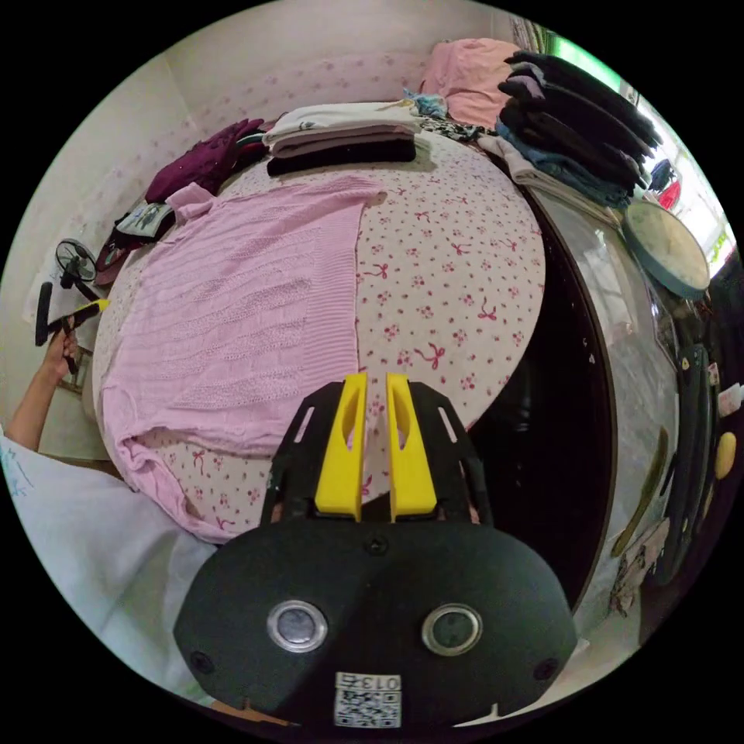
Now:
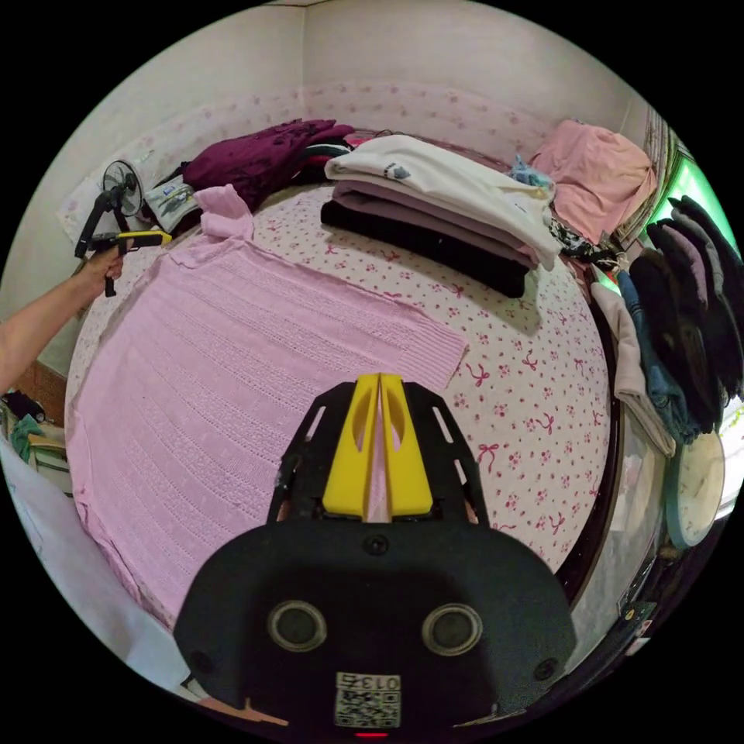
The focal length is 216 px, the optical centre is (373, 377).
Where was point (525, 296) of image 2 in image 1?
[418, 158]
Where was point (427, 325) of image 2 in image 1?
[357, 184]
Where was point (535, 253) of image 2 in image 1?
[404, 127]
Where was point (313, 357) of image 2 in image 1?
[297, 217]
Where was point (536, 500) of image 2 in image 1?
[479, 232]
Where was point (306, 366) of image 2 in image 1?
[294, 221]
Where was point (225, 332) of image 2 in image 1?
[234, 238]
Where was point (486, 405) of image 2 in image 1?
[410, 200]
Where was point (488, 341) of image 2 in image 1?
[400, 179]
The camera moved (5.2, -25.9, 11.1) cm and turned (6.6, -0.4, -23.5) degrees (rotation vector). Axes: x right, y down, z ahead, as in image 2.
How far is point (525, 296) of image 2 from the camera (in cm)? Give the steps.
Match in image 1: (418, 158)
Lens distortion: too large to triangulate
Depth by eye ≈ 30.5 cm
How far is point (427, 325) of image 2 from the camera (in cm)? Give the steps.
Match in image 1: (357, 184)
Lens distortion: too large to triangulate
Depth by eye ≈ 26.1 cm
